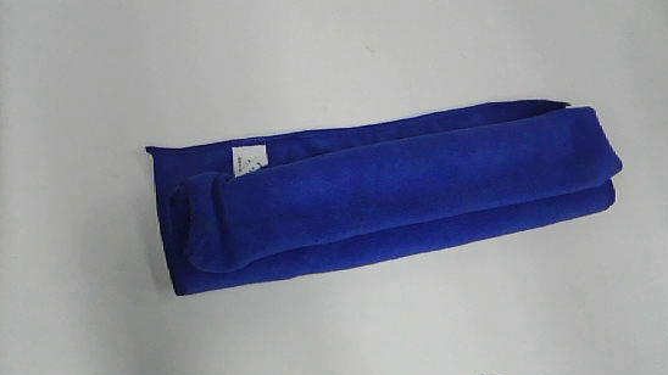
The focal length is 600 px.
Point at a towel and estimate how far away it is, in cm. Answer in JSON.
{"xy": [284, 206], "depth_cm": 39.0}
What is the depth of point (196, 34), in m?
0.441
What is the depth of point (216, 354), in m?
0.402
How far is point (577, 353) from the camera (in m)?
0.462
